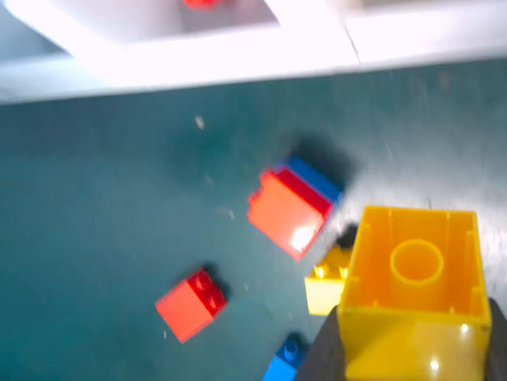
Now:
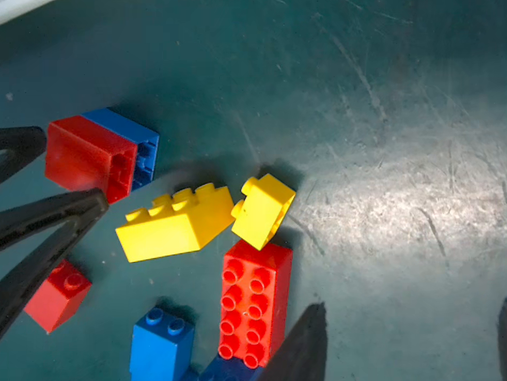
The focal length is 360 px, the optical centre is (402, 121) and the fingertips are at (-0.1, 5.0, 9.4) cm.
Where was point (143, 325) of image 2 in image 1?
[282, 356]
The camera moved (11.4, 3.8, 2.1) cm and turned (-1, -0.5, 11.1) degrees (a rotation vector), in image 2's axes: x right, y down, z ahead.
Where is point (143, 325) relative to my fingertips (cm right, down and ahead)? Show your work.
In image 1: (282, 356)
Lens distortion: small
Without the rotation = (282, 356) rotated by (1, 0.5, -11.1) degrees = (333, 365)
Parallax in x = 333 - 143 = 190 px
Pixels from centre = 333 - 402 = -69 px
Depth = (focal length × move right - pixels from centre × move ahead) / parallax = (360 × 11.4 - (-69) × 2.1) / 190 = (4104 - (-144.9)) / 190 = 4248.9 / 190 = 22.4 cm
Right of the camera ≈ -16.2 cm
Down from the camera ≈ 11.9 cm
From the fingertips = (right, down, depth) - fingertips = (-16.2, 11.9, 22.4) - (-0.1, 5.0, 9.4) = (-16.1, 6.9, 13.0) cm
Between the fingers? no
